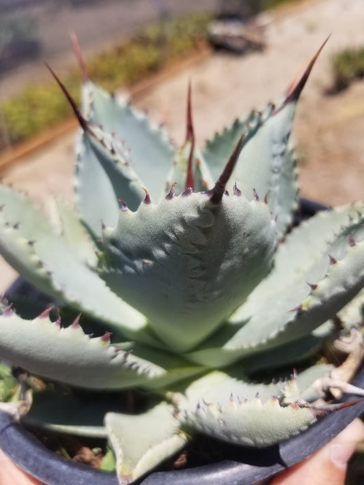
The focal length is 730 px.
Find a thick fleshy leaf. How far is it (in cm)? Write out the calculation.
Pixel: (188, 260)
Edge pixels: (113, 290), (273, 228)
Apparent size = √((273 - 113)² + (290 - 228)²) = 172 px
Physical size ≈ 5.3 cm
Depth = focal length · physical size / apparent size = 730 · 5.3 / 172 = 22.5 cm
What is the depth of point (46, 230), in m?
0.266
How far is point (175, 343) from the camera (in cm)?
26.4
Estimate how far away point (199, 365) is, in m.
0.262
